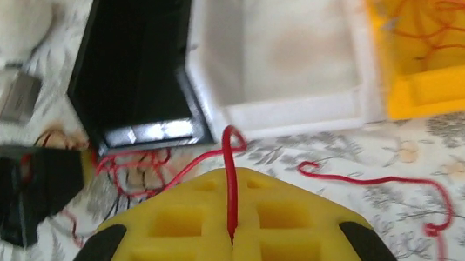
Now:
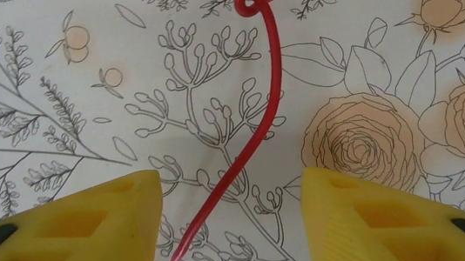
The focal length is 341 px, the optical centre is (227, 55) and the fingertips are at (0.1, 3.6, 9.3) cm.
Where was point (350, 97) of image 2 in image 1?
out of view
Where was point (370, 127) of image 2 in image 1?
out of view
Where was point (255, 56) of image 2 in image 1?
[427, 257]
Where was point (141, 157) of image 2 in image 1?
out of view
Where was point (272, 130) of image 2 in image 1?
out of view
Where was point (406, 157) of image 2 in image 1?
out of view
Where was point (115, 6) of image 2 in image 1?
[348, 195]
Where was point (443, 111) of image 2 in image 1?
out of view
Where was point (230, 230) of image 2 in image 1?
out of view
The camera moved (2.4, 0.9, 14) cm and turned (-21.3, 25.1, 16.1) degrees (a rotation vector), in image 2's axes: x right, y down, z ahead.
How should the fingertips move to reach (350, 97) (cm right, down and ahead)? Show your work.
Match in image 1: out of view, so can't triangulate
Depth by eye ≈ 11.4 cm
Right of the camera = (x − centre x) × depth / focal length = (350 − 227) × 11.4 / 341 = 4.1 cm
Down from the camera = (y − centre y) × depth / focal length = (97 − 55) × 11.4 / 341 = 1.4 cm
Offset = (right, down, depth) − fingertips = (4.1, 1.4, 11.4) − (0.1, 3.6, 9.3) = (4.0, -2.2, 2.1) cm
Between the fingers? no
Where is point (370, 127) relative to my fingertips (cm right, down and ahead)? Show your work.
Match in image 1: out of view, so can't triangulate
Depth by eye ≈ 11.3 cm
Right of the camera = (x − centre x) × depth / focal length = (370 − 227) × 11.3 / 341 = 4.7 cm
Down from the camera = (y − centre y) × depth / focal length = (127 − 55) × 11.3 / 341 = 2.4 cm
Offset = (right, down, depth) − fingertips = (4.7, 2.4, 11.3) − (0.1, 3.6, 9.3) = (4.6, -1.2, 2.0) cm
Between the fingers? no
